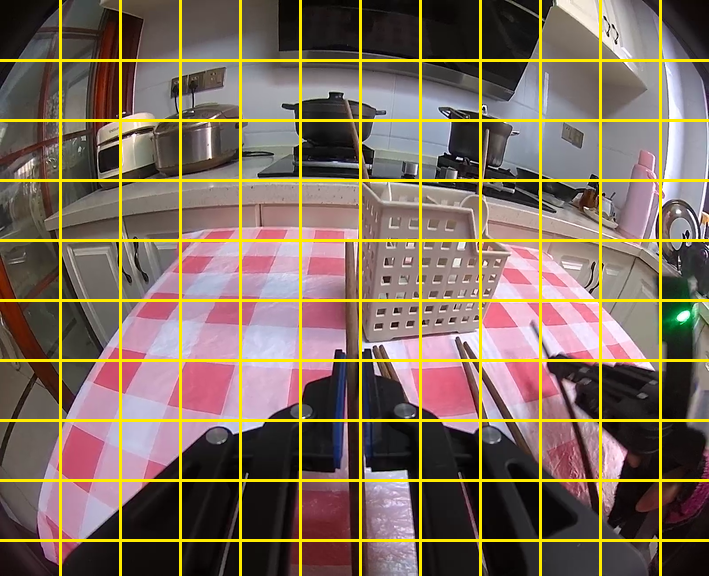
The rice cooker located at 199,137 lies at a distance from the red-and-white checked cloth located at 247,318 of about 61.6 centimeters.
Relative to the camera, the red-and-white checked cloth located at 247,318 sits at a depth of 29.9 centimeters.
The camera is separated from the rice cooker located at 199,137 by 57.9 centimeters.
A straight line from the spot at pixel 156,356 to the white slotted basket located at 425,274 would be 28.9 centimeters long.
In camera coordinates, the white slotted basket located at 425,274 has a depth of 24.4 centimeters.
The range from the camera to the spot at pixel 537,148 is 96.6 centimeters.
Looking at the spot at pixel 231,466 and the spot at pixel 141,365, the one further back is the spot at pixel 141,365.
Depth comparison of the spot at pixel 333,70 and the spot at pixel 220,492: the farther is the spot at pixel 333,70.
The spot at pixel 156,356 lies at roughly 23.2 centimeters from the camera.
